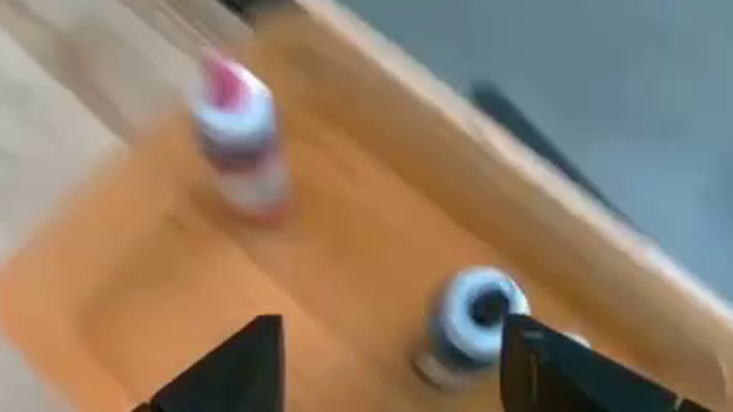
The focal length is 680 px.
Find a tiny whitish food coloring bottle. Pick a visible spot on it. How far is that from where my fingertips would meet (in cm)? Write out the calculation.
Where the fingertips would meet: pixel (399, 339), depth ≈ 10.9 cm
Tiny whitish food coloring bottle: pixel (232, 104), depth ≈ 24.5 cm
Forward = object depth - fingertip depth = 24.5 - 10.9 = 13.6 cm
Right of the fingertips ≈ -4.7 cm
Down from the fingertips ≈ -6.1 cm
Straight-line distance = √(forward² + right² + down²) = √(13.6² + (-4.7)² + (-6.1)²) = 15.6 cm
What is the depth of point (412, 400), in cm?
31.0
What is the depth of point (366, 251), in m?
0.333
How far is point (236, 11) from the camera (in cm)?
37.9
